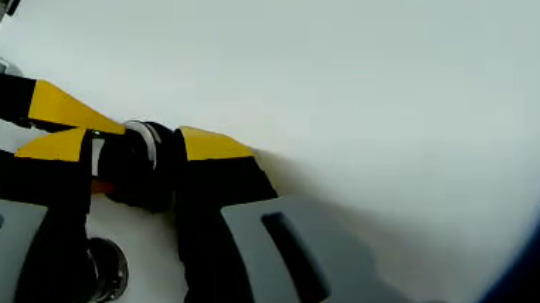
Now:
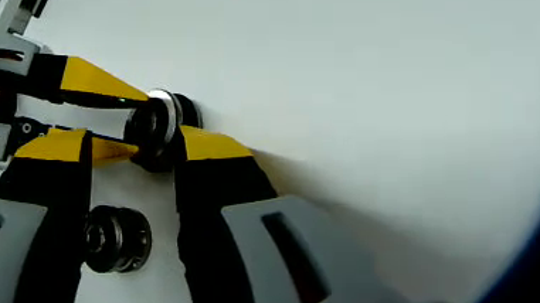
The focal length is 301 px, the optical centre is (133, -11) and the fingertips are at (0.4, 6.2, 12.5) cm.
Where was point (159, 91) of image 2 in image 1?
[134, 123]
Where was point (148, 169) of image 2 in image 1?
[124, 202]
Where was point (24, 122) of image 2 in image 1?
out of view
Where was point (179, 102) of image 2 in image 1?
[156, 132]
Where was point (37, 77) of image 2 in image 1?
[2, 101]
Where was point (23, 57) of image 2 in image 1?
out of view
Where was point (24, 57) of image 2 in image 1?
out of view
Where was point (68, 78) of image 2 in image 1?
[36, 105]
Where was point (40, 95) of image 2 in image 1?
[7, 118]
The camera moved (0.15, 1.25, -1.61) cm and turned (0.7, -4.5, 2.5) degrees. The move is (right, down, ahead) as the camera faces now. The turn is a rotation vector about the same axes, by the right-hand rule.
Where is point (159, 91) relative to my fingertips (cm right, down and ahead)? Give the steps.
Same point in image 1: (134, 123)
Lens distortion: too large to triangulate
Depth: about 14.4 cm
Right of the camera: about 1.3 cm
Down from the camera: about 5.1 cm
Offset = (right, down, depth) - fingertips = (1.3, 5.1, 14.4) - (0.4, 6.2, 12.5) = (0.9, -1.1, 1.9) cm
If I closed now, would that point be between the fingertips? no
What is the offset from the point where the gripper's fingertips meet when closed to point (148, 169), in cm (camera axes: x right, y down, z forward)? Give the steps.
Same point in image 1: (124, 202)
Lens distortion: too large to triangulate
Depth: about 13.3 cm
Right of the camera: about 0.8 cm
Down from the camera: about 9.1 cm
Offset = (right, down, depth) - fingertips = (0.8, 9.1, 13.3) - (0.4, 6.2, 12.5) = (0.4, 2.9, 0.8) cm
If I closed now, would that point be between the fingertips? no
